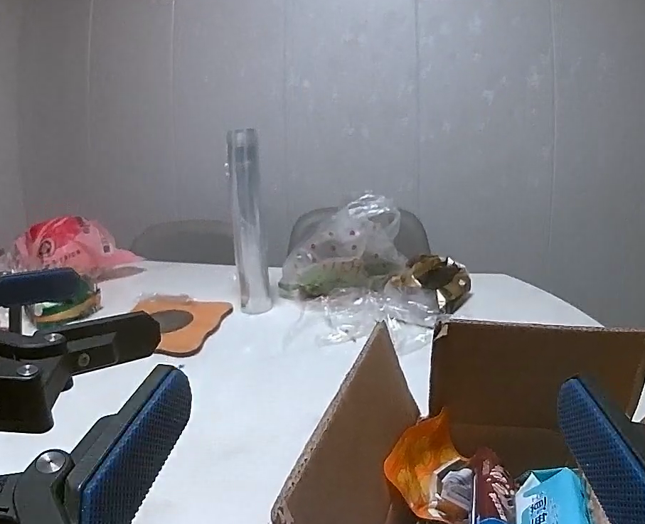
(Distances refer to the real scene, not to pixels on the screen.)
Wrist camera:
| the point at 596,84 ↔ the point at 485,515 distance | 1270 mm |
| depth reading for the point at 235,435 | 420 mm |
| far object the point at 596,84 vs the point at 33,201 | the point at 33,201 |
| camera range to the point at 485,515 | 176 mm |
| the point at 547,149 or the point at 528,492 nearer camera | the point at 528,492 |
